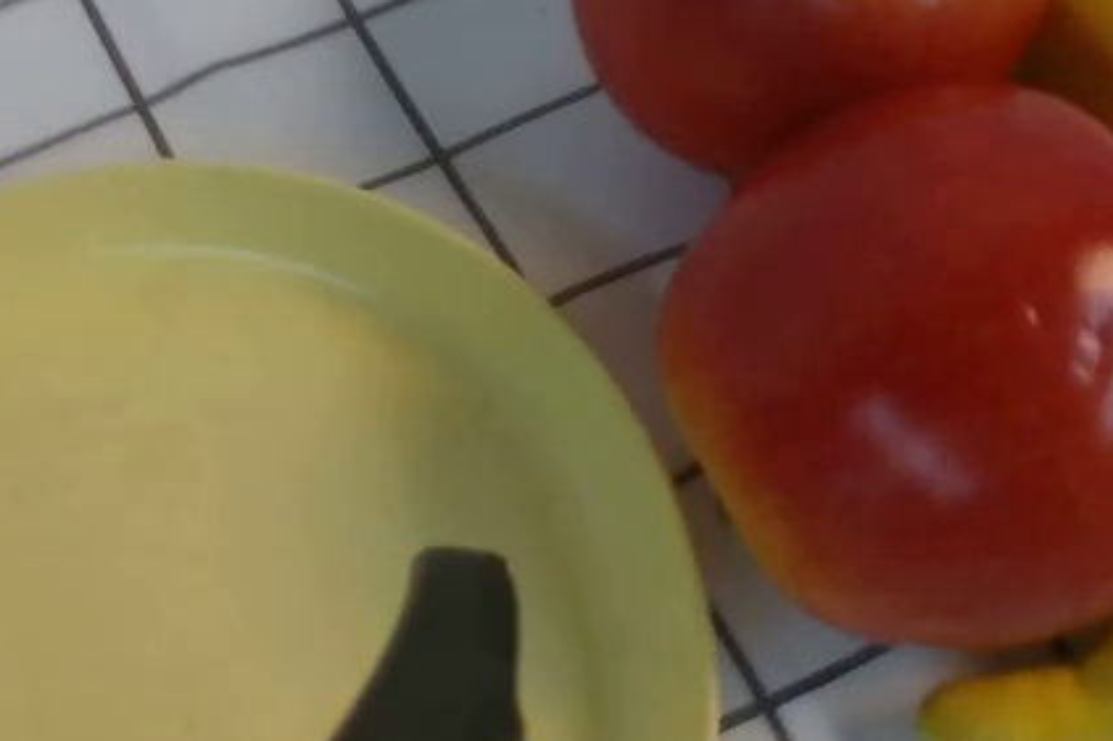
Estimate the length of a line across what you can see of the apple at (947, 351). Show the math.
True size ≈ 7.8 cm
Edge pixels: (816, 124), (1102, 619)
Size in the image = sqrt((1102 - 816)^2 + (619 - 124)^2) = 572 px
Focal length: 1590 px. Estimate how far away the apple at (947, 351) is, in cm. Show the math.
Depth = focal length * true size / size in the image = 1590 * 7.8 / 572 = 21.7 cm
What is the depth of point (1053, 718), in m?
0.237
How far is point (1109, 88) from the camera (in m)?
0.270
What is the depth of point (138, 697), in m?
0.265
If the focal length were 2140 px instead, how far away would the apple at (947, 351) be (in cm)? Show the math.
Depth = focal length * true size / size in the image = 2140 * 7.8 / 572 = 29.2 cm
